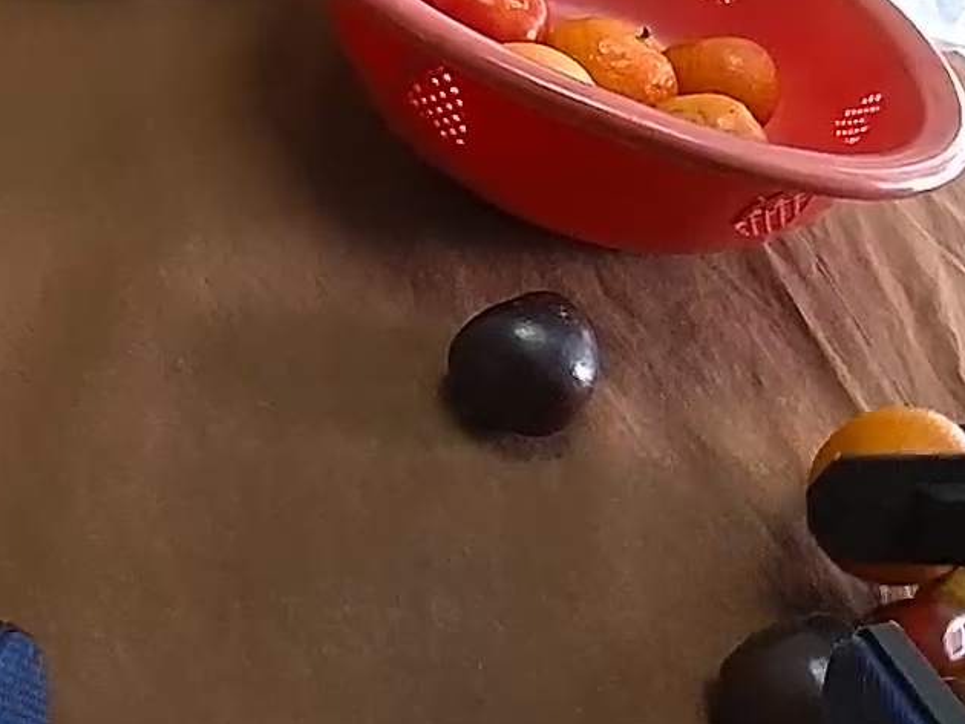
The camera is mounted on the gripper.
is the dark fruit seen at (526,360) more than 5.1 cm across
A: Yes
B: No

B

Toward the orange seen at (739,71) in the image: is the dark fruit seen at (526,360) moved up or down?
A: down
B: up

B

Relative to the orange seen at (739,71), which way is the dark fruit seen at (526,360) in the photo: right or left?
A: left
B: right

A

